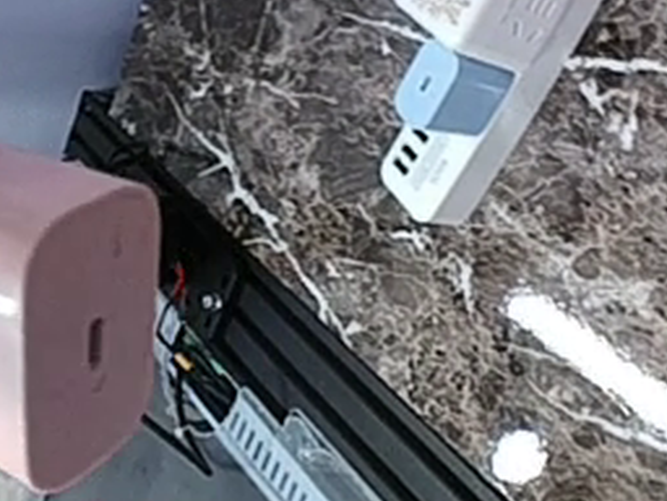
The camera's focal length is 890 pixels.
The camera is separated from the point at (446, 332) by 50.5 centimeters.
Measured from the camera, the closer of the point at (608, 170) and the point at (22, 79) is the point at (608, 170).
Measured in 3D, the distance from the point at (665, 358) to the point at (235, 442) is 33.3 centimeters.
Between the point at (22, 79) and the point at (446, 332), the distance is 49.7 centimeters.
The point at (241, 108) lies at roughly 65.3 centimeters from the camera.
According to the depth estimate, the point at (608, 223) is 42.9 centimeters from the camera.
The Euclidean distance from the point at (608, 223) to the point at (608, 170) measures 2.5 centimeters.
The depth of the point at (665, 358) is 40.4 centimeters.
